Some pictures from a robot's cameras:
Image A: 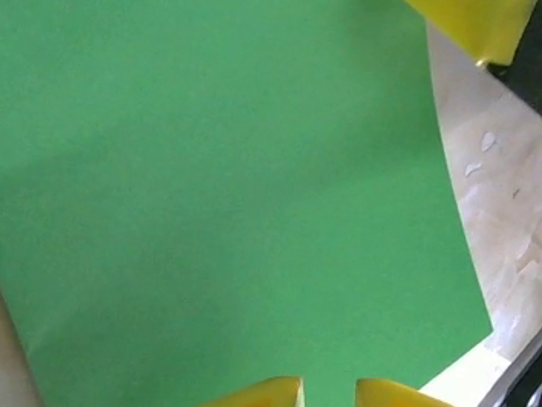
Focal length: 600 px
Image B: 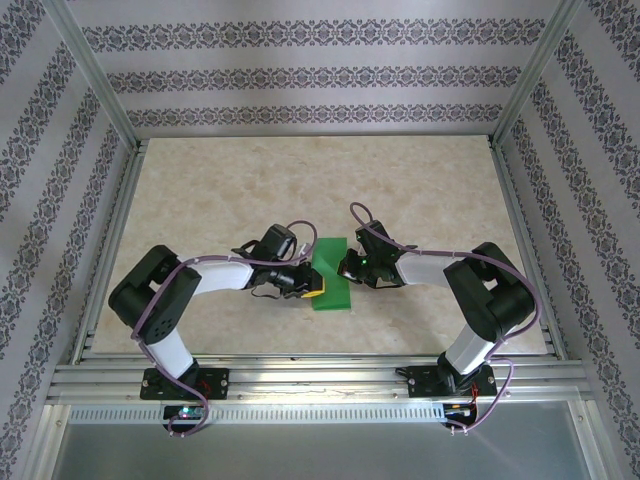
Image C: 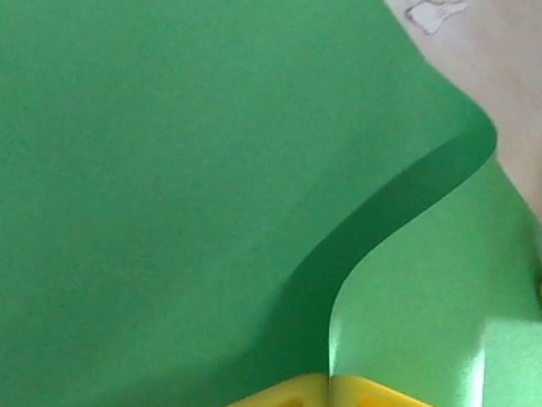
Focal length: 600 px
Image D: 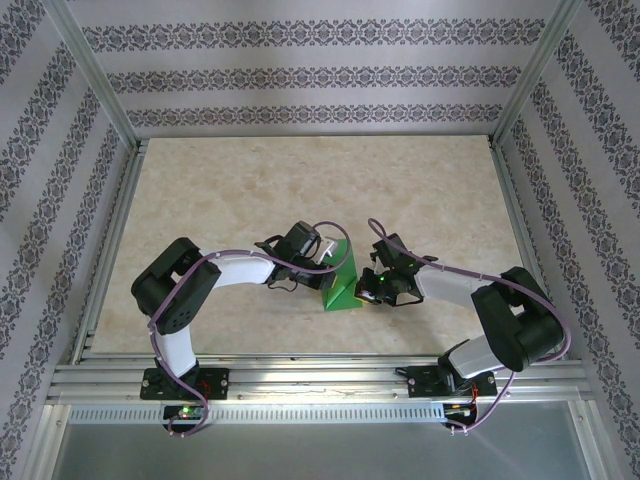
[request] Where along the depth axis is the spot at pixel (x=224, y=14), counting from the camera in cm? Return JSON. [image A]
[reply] {"result_cm": 9.4}
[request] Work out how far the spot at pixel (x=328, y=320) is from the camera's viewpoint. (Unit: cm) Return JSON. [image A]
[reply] {"result_cm": 15.0}
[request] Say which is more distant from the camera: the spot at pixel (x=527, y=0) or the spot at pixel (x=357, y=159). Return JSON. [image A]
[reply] {"result": "spot at pixel (x=357, y=159)"}
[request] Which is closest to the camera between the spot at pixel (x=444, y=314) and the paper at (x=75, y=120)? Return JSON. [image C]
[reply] {"result": "paper at (x=75, y=120)"}
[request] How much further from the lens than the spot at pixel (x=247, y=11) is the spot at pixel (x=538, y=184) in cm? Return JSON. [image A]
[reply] {"result_cm": 13.5}
